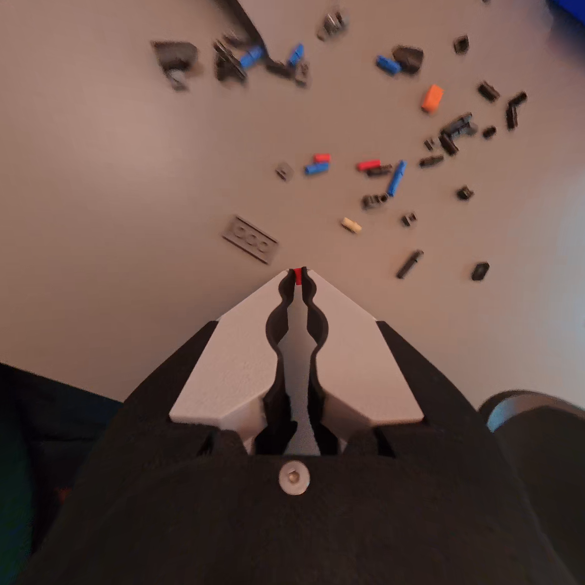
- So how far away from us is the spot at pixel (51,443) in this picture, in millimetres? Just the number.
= 222
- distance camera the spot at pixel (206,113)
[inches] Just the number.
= 6.2
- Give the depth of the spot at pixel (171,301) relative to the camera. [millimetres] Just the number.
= 157
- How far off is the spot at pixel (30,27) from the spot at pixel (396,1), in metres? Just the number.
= 0.216
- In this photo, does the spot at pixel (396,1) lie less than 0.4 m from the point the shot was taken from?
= yes
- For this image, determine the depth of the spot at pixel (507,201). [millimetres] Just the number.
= 197
